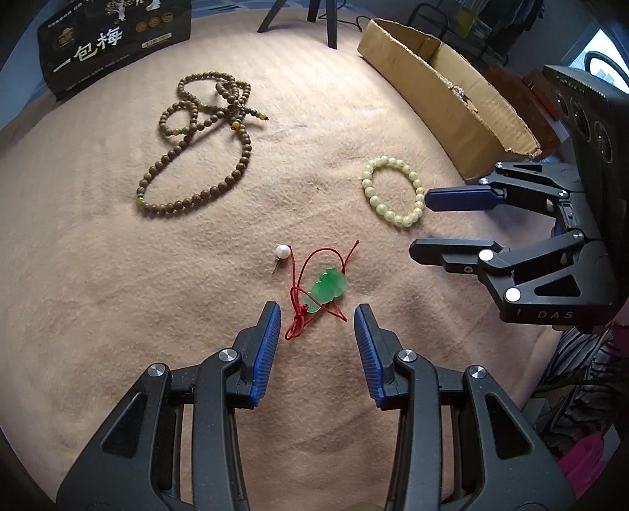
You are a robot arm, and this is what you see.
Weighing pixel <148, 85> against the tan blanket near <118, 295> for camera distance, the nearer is the tan blanket near <118, 295>.
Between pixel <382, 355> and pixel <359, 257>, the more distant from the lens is pixel <359, 257>.
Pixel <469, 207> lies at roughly 15 cm from the camera.
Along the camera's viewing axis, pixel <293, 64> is 22 cm out.
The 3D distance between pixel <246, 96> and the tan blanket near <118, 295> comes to 19 cm.
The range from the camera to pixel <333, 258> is 15 cm.
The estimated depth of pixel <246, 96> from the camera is 19 cm.
